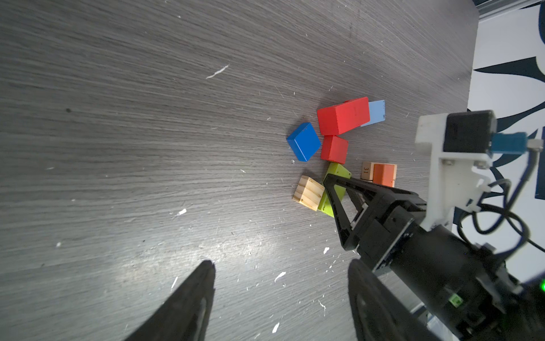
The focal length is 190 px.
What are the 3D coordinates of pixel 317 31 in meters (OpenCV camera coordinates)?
(0.045, -0.142, 0.221)

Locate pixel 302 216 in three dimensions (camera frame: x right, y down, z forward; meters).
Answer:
(0.029, 0.062, 0.234)

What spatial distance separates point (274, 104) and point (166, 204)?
0.435ft

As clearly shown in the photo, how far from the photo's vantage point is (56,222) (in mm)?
122

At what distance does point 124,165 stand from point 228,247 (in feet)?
0.360

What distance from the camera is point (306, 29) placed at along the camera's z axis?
21.2cm

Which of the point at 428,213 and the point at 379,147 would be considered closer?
the point at 428,213

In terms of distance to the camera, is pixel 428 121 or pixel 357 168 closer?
pixel 428 121

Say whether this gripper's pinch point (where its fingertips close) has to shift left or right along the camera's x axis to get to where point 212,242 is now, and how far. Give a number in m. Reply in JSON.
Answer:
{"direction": "left", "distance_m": 0.061}

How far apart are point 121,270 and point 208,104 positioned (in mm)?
137

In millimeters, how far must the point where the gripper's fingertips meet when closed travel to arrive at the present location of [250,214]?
105

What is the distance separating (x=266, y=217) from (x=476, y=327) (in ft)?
0.551

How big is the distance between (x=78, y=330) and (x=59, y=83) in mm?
155

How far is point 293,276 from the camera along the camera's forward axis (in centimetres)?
23.5

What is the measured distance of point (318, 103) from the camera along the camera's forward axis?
0.758ft

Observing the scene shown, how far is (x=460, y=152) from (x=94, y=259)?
27.4 centimetres

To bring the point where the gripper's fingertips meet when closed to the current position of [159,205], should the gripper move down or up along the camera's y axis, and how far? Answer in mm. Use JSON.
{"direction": "up", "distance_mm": 19}

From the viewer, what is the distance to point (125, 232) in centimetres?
14.1

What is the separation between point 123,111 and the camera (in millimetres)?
135

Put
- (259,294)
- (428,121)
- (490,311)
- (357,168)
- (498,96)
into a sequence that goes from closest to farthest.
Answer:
(490,311)
(428,121)
(259,294)
(357,168)
(498,96)

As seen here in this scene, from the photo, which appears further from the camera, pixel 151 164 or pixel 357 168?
pixel 357 168

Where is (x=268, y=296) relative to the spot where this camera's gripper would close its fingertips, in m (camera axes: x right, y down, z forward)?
(-0.011, 0.092, 0.123)

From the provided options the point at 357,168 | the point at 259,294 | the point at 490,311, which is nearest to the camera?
the point at 490,311

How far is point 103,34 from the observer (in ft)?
0.412

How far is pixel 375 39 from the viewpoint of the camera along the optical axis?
0.280m

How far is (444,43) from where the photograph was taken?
414 millimetres

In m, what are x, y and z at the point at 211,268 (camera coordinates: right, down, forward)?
(-0.033, 0.048, 0.092)
